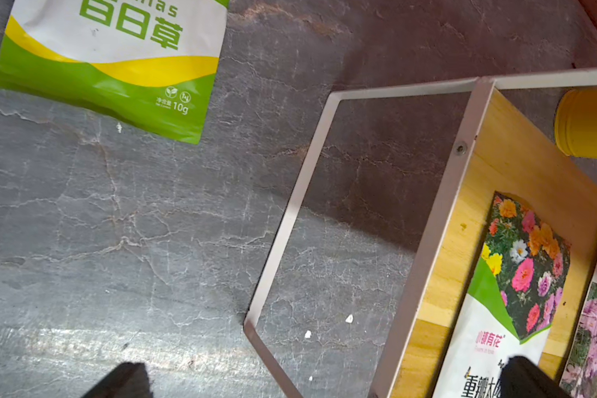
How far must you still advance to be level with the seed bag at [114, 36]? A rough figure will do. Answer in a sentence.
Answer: In the pointing direction, the distance still to close between the jaws and the seed bag at [114, 36] is 18 centimeters.
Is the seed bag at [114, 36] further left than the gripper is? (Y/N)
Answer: Y
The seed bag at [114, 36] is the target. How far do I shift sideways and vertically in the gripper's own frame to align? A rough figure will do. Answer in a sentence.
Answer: The sideways and vertical offset from the gripper's axis to the seed bag at [114, 36] is 13 centimeters to the left and 5 centimeters up.
